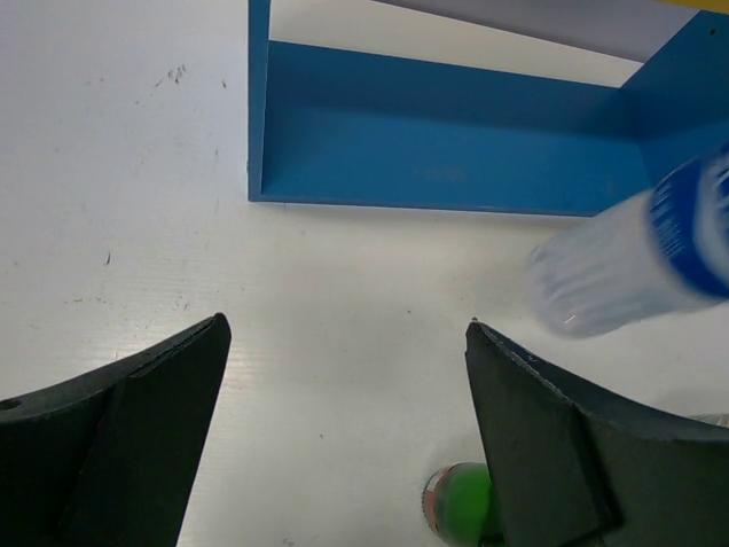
Operator: Taking the spot at pixel column 467, row 512 as the reference, how far behind it is the spot at pixel column 305, row 466 in depth, in cm? A rough figure will do. Return JSON.
Robot: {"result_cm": 6}
Operator: distance from camera to the spot at pixel column 29, row 218, in cm? A rough figure will do. Return JSON.
Robot: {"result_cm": 38}
Operator: What's the range from the camera to the spot at pixel column 257, row 130, in cm? A rough figure will do. Return JSON.
Robot: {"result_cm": 34}
Operator: What's the distance between the spot at pixel column 59, row 353 and the spot at pixel column 257, row 130, in cm? A rough figure will do. Return JSON.
Robot: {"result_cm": 24}
Operator: Could you work out the distance between the spot at pixel column 29, row 218 and the spot at pixel column 673, row 120, in cm? A rough figure will do. Return JSON.
Robot: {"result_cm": 70}
Operator: is the spot at pixel column 59, row 353 further away than 30 cm from cam
Return JSON.
Robot: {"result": true}
Operator: How far off is the spot at pixel column 236, row 196 from whoever took this picture, in cm? A rough figure will do. Return JSON.
Robot: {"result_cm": 44}
Operator: Looking at this photo, what's the depth of the spot at pixel column 673, row 120, in cm? A rough figure will do. Return JSON.
Robot: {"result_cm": 54}
